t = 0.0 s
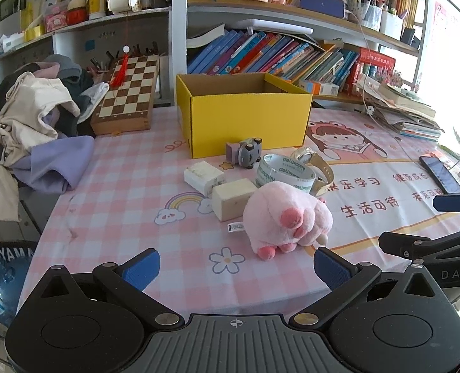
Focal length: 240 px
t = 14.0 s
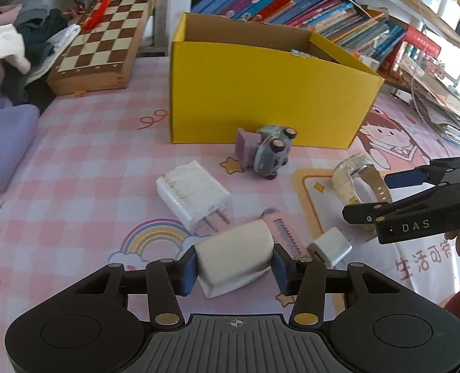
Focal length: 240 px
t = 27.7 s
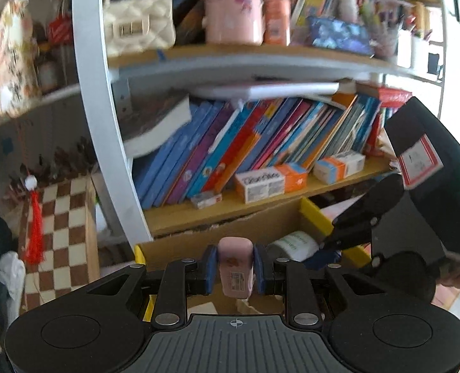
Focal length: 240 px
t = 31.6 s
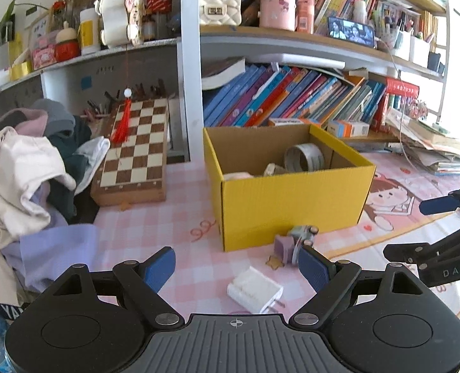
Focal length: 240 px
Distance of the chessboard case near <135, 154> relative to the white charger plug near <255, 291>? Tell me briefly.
roughly 34.3 centimeters
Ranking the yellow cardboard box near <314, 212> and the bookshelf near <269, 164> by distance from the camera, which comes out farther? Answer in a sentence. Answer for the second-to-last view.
The bookshelf is the more distant one.
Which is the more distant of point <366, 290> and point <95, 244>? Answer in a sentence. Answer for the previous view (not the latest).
Point <95, 244> is further.
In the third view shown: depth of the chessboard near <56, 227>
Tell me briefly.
Close to 29.1 centimeters.
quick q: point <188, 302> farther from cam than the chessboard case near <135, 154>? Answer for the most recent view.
No
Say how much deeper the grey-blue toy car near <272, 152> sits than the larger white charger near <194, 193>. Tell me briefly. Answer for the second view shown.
By about 3.2 centimeters.
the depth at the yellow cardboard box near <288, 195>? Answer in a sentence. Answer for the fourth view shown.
That's 29.8 centimeters.
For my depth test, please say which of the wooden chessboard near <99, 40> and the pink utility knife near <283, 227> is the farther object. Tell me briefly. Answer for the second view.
The wooden chessboard.
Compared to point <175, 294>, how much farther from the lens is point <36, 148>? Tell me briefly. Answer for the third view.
Something like 40.0 centimeters.
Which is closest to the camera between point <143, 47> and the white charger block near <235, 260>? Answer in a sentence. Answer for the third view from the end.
That would be the white charger block near <235, 260>.
